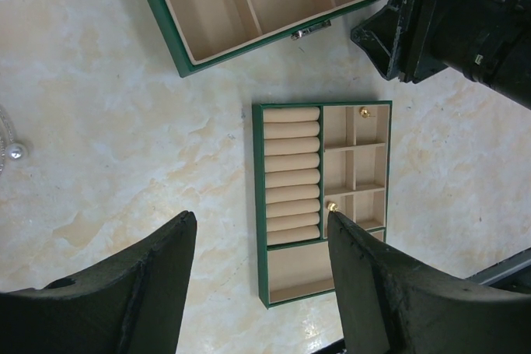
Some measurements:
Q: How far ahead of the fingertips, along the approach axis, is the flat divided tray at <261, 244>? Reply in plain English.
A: About 9.2 cm, forward only.
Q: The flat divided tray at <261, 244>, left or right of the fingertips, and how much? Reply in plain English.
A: 0.1 cm right.
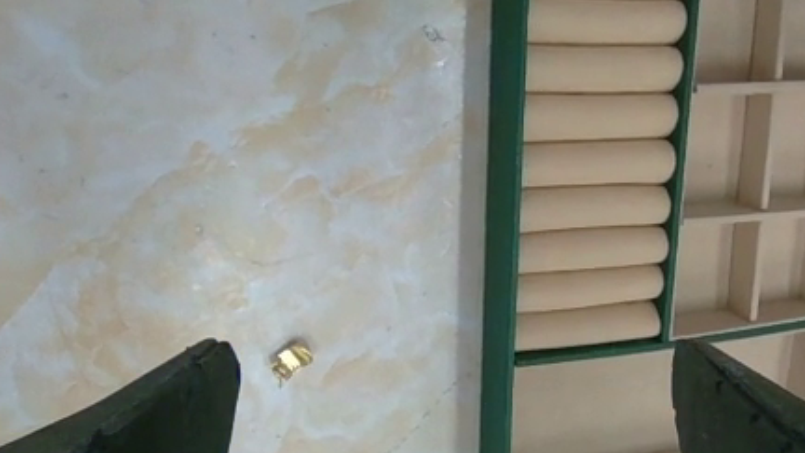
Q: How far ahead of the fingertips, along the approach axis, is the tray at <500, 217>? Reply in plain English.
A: About 11.6 cm, forward only.
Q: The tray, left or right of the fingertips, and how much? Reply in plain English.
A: 1.7 cm right.
